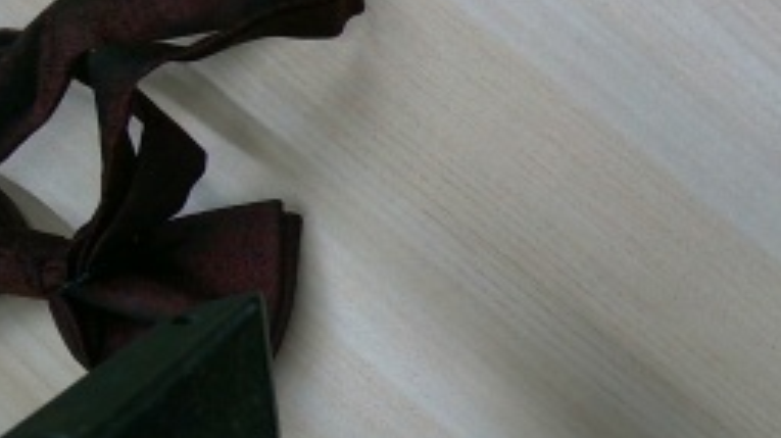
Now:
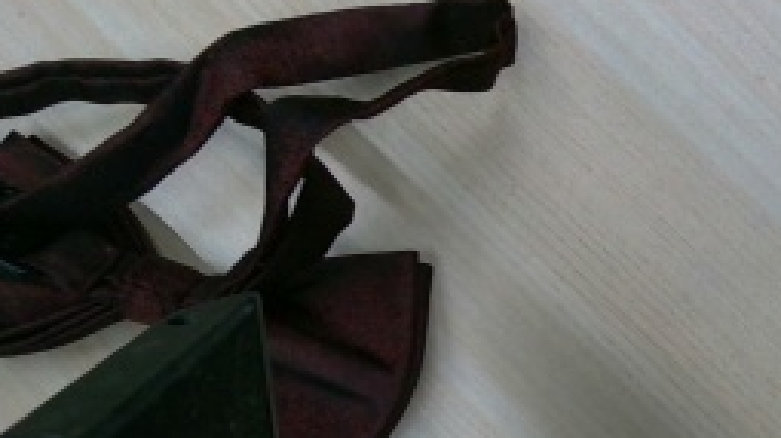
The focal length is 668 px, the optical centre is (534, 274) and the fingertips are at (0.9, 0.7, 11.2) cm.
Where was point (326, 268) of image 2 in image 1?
[193, 224]
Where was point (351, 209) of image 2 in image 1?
[203, 159]
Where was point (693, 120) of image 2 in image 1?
[544, 51]
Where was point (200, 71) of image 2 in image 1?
[39, 36]
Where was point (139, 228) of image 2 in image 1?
[5, 201]
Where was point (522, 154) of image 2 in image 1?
[380, 99]
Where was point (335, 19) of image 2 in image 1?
out of view
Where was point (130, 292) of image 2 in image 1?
out of view
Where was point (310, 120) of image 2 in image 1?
[129, 63]
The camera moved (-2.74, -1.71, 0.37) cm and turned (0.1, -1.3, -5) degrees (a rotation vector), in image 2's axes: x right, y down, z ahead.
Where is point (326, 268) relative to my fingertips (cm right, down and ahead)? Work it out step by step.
Match in image 1: (193, 224)
Lens distortion: small
Without the rotation = (193, 224) rotated by (-0.1, 1.3, 5) degrees = (217, 197)
Shift in x = 217 − 326 = -109 px
Pixels from centre = 217 − 534 = -317 px
Depth = (focal length × move right − pixels from centre × move ahead) / shift = (668 × (-2.74) − (-317) × 0.37) / (-109) = (-1830.32 − (-117.29)) / (-109) = -1713.03 / (-109) = 15.7 cm
Right of the camera = (x − centre x) × depth / focal length = (326 − 534) × 15.7 / 668 = -4.9 cm
Down from the camera = (y − centre y) × depth / focal length = (268 − 274) × 15.7 / 668 = -0.1 cm
Offset = (right, down, depth) − fingertips = (-4.9, -0.1, 15.7) − (0.9, 0.7, 11.2) = (-5.8, -0.8, 4.5) cm
If I closed now, would that point be between the fingertips? no
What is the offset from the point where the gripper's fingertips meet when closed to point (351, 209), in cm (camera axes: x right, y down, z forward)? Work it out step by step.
Match in image 1: (203, 159)
Lens distortion: small
Without the rotation = (203, 159) rotated by (-0.1, 1.3, 5) degrees = (233, 134)
Shift in x = 233 − 351 = -118 px
Pixels from centre = 233 − 534 = -301 px
Depth = (focal length × move right − pixels from centre × move ahead) / shift = (668 × (-2.74) − (-301) × 0.37) / (-118) = (-1830.32 − (-111.37)) / (-118) = -1718.95 / (-118) = 14.6 cm
Right of the camera = (x − centre x) × depth / focal length = (351 − 534) × 14.6 / 668 = -4.0 cm
Down from the camera = (y − centre y) × depth / focal length = (209 − 274) × 14.6 / 668 = -1.4 cm
Offset = (right, down, depth) − fingertips = (-4.0, -1.4, 14.6) − (0.9, 0.7, 11.2) = (-4.9, -2.1, 3.4) cm
If I closed now, would that point be between the fingertips? no
